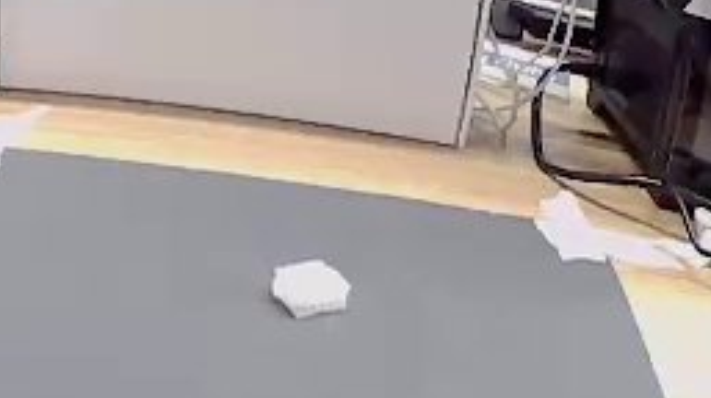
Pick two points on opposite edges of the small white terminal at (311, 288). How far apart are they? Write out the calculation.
True size ≈ 3.4 cm
Edge pixels: (273, 295), (349, 282)
Size in the image = √((349 - 273)² + (295 - 282)²) = 77 px
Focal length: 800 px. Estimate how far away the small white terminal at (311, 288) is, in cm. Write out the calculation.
Depth = focal length · true size / size in the image = 800 · 3.4 / 77 = 35.3 cm
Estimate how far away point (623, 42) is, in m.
0.559
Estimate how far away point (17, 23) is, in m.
0.517
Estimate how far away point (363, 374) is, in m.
0.301
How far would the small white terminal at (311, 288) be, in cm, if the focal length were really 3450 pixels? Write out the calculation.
Depth = focal length · true size / size in the image = 3450 · 3.4 / 77 = 152.3 cm
